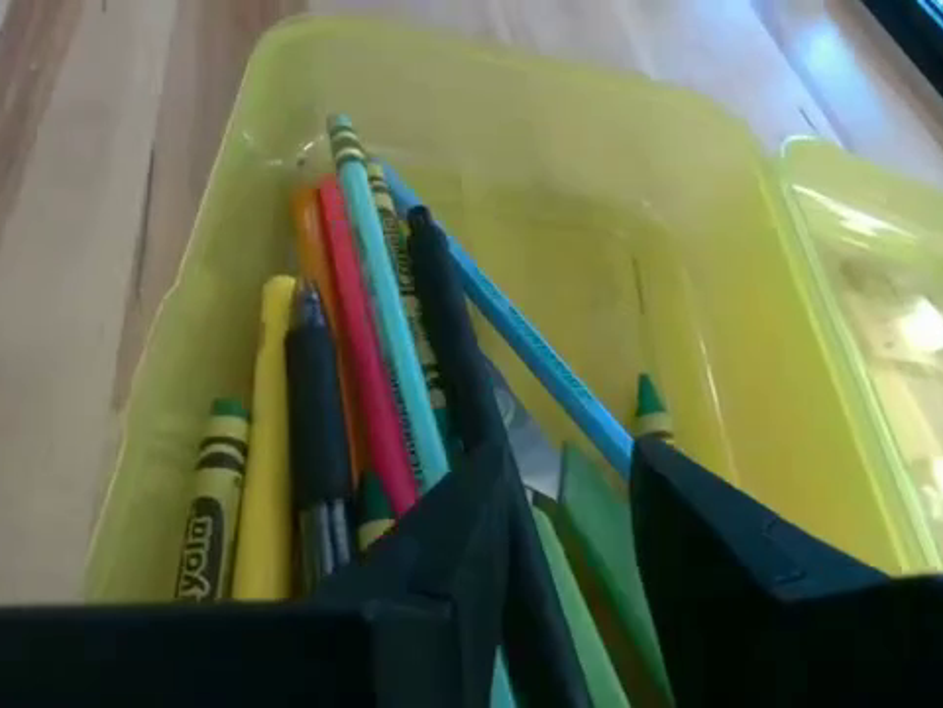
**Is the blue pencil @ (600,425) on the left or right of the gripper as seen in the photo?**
Right.

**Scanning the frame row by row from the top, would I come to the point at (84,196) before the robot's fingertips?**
Yes.

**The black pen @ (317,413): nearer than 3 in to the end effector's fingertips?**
Yes.

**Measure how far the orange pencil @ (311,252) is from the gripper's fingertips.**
~0.087 m.

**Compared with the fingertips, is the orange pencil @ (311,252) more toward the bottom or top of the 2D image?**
Top.

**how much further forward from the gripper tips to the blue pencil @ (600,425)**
~0.028 m.

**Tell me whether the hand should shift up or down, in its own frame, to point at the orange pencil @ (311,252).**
Up.

